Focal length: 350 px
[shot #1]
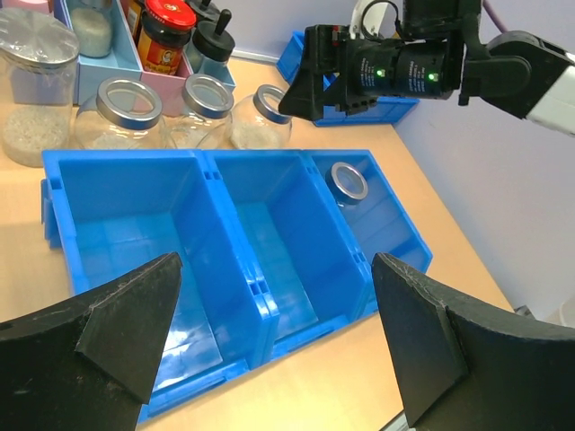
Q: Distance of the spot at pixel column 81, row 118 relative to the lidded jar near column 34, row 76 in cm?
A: 8.4
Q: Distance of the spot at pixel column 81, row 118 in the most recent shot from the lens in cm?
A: 39.2
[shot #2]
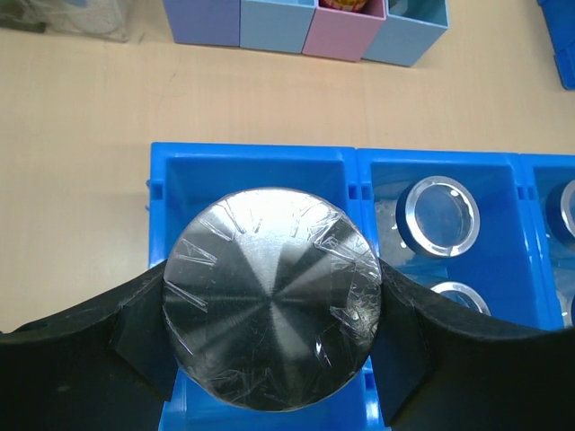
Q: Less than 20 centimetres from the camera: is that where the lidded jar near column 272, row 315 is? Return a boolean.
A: True
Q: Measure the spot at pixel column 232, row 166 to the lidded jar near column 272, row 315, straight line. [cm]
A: 18.1
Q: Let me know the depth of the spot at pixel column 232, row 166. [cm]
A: 26.4
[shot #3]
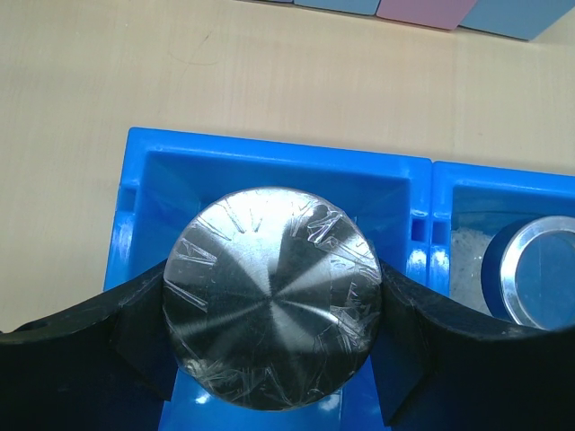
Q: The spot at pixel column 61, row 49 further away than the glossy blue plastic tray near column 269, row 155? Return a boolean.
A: True
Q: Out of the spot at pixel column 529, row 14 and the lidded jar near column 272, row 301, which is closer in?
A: lidded jar near column 272, row 301
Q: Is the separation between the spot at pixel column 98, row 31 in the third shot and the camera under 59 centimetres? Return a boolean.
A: True
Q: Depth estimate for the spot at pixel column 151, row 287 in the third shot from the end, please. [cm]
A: 11.9
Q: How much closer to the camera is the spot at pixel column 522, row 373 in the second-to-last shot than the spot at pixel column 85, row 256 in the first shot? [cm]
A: 32.8
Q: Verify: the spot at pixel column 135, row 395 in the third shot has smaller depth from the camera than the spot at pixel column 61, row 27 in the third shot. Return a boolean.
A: True
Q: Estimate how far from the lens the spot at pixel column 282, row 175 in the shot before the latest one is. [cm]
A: 28.5
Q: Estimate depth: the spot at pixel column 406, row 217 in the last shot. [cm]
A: 17.3
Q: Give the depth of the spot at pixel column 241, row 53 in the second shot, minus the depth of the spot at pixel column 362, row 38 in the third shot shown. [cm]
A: 8.9
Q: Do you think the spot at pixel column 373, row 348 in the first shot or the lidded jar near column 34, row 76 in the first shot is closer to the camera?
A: lidded jar near column 34, row 76 in the first shot
